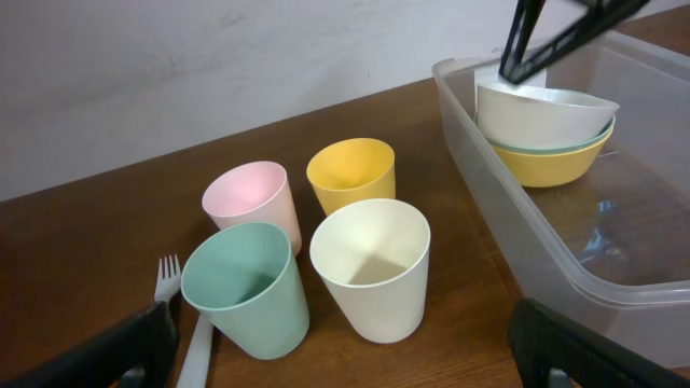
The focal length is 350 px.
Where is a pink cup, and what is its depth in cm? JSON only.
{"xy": [248, 197], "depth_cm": 34.1}
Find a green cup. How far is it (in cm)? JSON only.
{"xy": [243, 289], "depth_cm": 29.0}
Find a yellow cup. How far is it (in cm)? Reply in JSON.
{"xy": [350, 168], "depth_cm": 33.7}
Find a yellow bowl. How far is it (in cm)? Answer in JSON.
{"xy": [542, 170], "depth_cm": 32.7}
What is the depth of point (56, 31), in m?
0.48
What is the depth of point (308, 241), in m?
0.36
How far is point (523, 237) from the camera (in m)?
0.23
